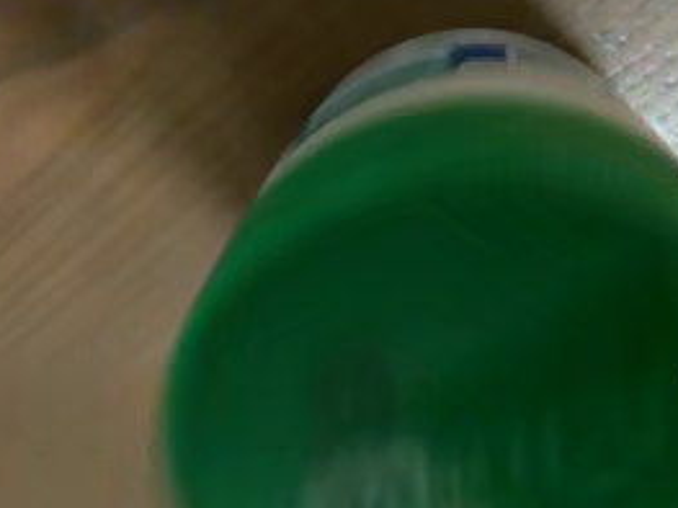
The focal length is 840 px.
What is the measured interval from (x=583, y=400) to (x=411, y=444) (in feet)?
0.06

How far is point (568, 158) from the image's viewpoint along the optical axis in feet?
0.23

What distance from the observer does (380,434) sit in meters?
0.08

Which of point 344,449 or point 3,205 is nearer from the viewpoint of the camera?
point 344,449

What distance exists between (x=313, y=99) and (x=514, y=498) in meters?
0.09

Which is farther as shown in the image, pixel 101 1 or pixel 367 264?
pixel 101 1

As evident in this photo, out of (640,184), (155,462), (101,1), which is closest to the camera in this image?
(640,184)

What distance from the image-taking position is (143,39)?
0.508ft

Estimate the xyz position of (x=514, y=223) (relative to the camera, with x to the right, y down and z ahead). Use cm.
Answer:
(1.5, -0.3, 7.1)

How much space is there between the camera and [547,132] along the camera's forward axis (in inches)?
2.88

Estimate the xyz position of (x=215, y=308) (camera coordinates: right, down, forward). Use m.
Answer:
(-0.011, 0.005, 0.080)

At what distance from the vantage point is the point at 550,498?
0.08m

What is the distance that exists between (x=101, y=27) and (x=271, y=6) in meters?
0.03

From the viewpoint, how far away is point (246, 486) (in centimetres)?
8.3

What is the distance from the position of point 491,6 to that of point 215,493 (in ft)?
0.32

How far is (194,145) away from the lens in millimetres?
161

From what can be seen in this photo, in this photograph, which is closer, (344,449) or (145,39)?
(344,449)

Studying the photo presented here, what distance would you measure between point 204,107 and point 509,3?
0.187 feet

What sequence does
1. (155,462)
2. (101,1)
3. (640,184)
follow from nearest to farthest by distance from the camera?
(640,184) < (101,1) < (155,462)

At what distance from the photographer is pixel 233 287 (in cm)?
7.8

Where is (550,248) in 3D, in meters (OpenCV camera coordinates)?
(0.018, 0.000, 0.071)

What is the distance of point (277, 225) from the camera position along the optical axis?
0.08 metres
